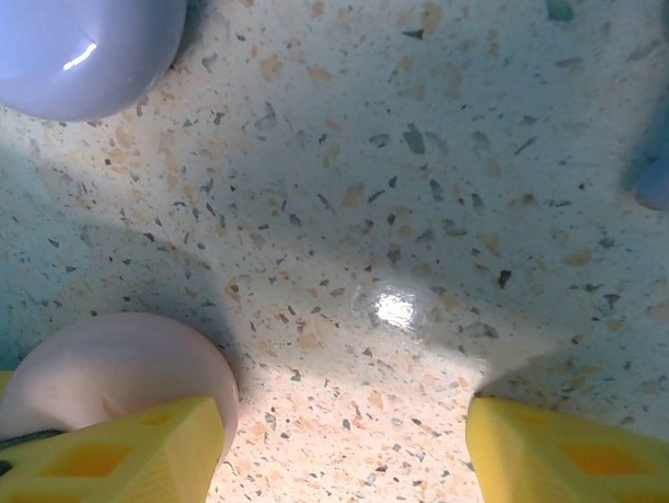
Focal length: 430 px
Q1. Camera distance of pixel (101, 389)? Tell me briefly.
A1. Roughly 8.7 cm from the viewpoint.

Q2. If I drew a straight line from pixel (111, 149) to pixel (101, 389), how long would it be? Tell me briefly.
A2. Close to 5.1 cm.

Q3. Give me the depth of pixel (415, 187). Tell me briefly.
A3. Close to 7.6 cm.

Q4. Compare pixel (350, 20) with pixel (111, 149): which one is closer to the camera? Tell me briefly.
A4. Pixel (350, 20) is closer.

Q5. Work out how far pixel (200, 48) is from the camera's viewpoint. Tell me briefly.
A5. Roughly 7.7 cm.

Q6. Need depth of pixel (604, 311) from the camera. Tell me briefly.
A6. 7.4 cm from the camera.

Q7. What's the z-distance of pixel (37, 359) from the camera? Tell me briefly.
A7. Depth: 9.1 cm.

